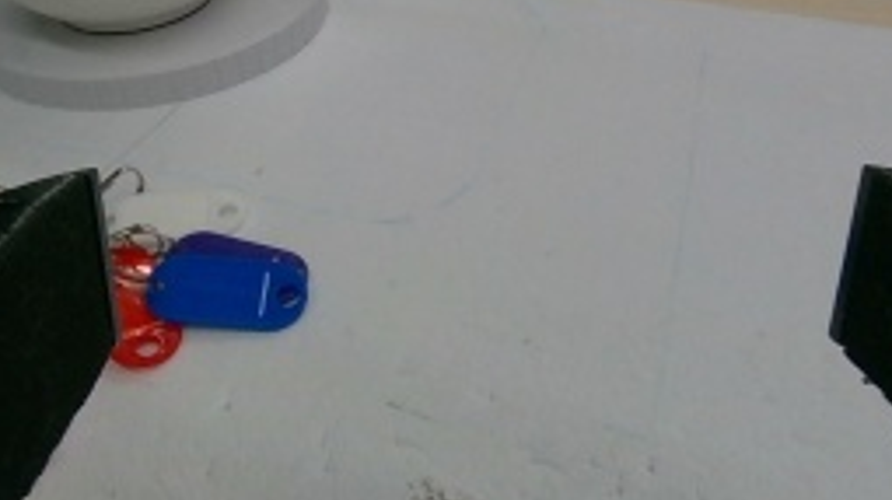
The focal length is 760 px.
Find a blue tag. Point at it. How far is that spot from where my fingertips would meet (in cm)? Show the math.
Where the fingertips would meet: pixel (451, 211), depth ≈ 11.2 cm
Blue tag: pixel (229, 281), depth ≈ 22.0 cm
Forward = object depth - fingertip depth = 22.0 - 11.2 = 10.8 cm
Right of the fingertips ≈ -5.6 cm
Down from the fingertips ≈ 2.7 cm
Straight-line distance = √(forward² + right² + down²) = √(10.8² + (-5.6)² + 2.7²) = 12.5 cm
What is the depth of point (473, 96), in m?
0.313
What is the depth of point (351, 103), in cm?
31.2
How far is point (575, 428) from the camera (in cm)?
19.2
